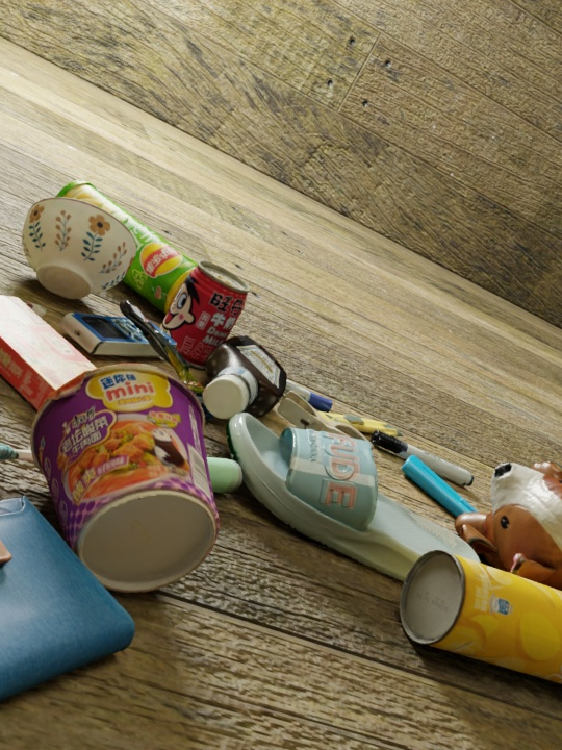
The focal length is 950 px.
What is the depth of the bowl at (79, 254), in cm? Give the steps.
Edges: (22, 247), (136, 247)
Actual span parallel to the image plane ≈ 11.2 cm
Span in pixels = 136 - 22 = 114 px
Depth = focal length * actual span / span in pixels = 950 * 11.2 / 114 = 93.3 cm
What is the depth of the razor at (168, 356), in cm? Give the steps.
Edges: (124, 301), (202, 391)
Actual span parallel to the image plane ≈ 10.9 cm
Span in pixels = sqrt((202 - 124)^2 + (391 - 301)^2) = 119 px
Depth = focal length * actual span / span in pixels = 950 * 10.9 / 119 = 87.0 cm
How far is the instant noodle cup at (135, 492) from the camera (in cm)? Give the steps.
Edges: (124, 363), (124, 592)
Actual span parallel to the image plane ≈ 13.6 cm
Span in pixels = 592 - 363 = 229 px
Depth = focal length * actual span / span in pixels = 950 * 13.6 / 229 = 56.4 cm
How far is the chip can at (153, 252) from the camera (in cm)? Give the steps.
Edges: (56, 194), (179, 286)
Actual span parallel to the image plane ≈ 17.7 cm
Span in pixels = sqrt((179 - 56)^2 + (286 - 194)^2) = 154 px
Depth = focal length * actual span / span in pixels = 950 * 17.7 / 154 = 109.2 cm
